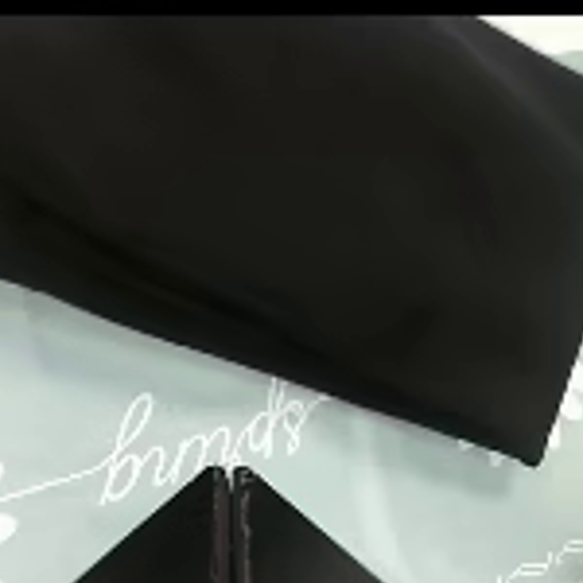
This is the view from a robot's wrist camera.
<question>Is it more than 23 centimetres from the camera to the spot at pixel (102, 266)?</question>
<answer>Yes</answer>
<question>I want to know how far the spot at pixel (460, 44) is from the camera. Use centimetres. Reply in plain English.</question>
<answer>The distance from the camera to the spot at pixel (460, 44) is 45.2 centimetres.</answer>
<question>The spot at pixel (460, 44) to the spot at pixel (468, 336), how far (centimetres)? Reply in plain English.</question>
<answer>Measured in 3D, the distance from the spot at pixel (460, 44) to the spot at pixel (468, 336) is 13.7 centimetres.</answer>
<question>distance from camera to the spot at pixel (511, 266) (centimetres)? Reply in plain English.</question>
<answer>From the look of it, the spot at pixel (511, 266) is 46.0 centimetres from the camera.</answer>
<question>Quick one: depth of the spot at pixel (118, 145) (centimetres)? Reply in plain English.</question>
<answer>Along the camera's viewing axis, the spot at pixel (118, 145) is 35.8 centimetres out.</answer>
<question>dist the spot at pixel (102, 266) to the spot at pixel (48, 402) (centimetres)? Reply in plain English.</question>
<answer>The distance from the spot at pixel (102, 266) to the spot at pixel (48, 402) is 5.5 centimetres.</answer>
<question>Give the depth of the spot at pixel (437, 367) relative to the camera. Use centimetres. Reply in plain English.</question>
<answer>From the viewpoint of this photo, the spot at pixel (437, 367) is 43.2 centimetres away.</answer>
